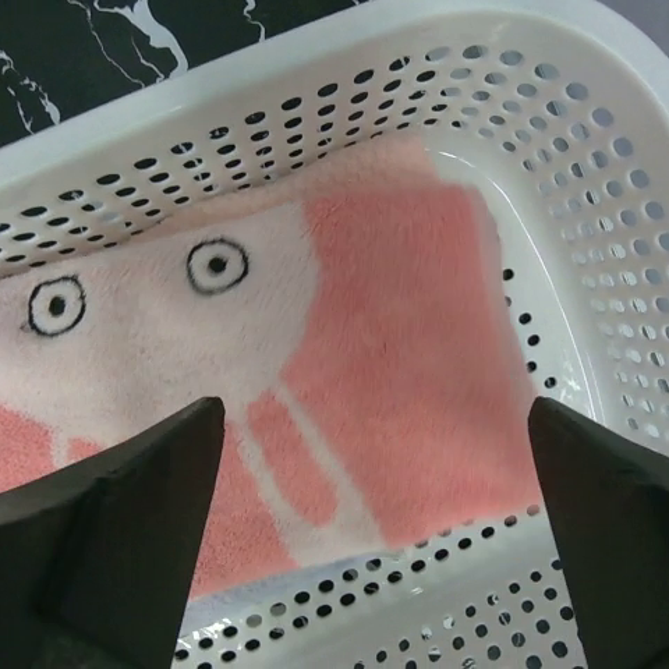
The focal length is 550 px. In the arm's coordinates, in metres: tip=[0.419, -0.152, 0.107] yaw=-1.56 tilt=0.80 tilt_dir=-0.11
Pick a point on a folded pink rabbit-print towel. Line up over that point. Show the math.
Folded pink rabbit-print towel: at (390, 305)
Going straight down, the gripper lands at: (359, 381)
Offset right in the image ~ 0.012 m
Offset up in the image ~ 0.028 m
Image right, in the arm's axes = (cos(yaw), sin(yaw)) = (cos(-1.56), sin(-1.56)) = (0.011, -1.000)
Image up, in the arm's axes = (-sin(yaw), cos(yaw)) = (1.000, 0.011)
Move = offset right * image right + offset up * image up = 0.012 * (0.011, -1.000) + 0.028 * (1.000, 0.011) = (0.028, -0.012) m
Goal = tip + move = (0.419, -0.152) + (0.028, -0.012) = (0.447, -0.164) m
Length of the move = sqrt(0.028**2 + (-0.012)**2) = 0.030 m
Lined up before the move (within 0.02 m)? 0.030 >= 0.02, so no
